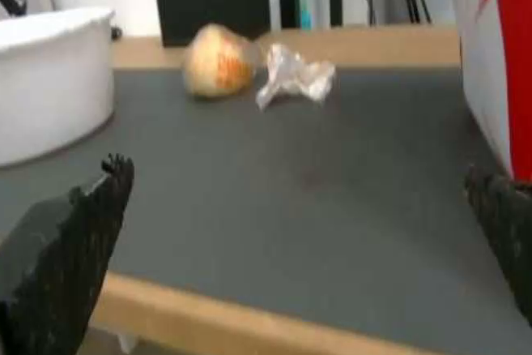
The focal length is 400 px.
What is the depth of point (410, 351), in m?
0.18
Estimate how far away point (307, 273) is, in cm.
22.8
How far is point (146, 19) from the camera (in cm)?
98.8
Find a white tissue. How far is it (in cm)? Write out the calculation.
Location: (294, 76)
Edges: (268, 76), (328, 92)
Size in the image = sqrt((328 - 268)^2 + (92 - 76)^2) = 62 px
True size: about 6.8 cm
Distance = focal length * true size / size in the image = 400 * 6.8 / 62 = 43.9 cm
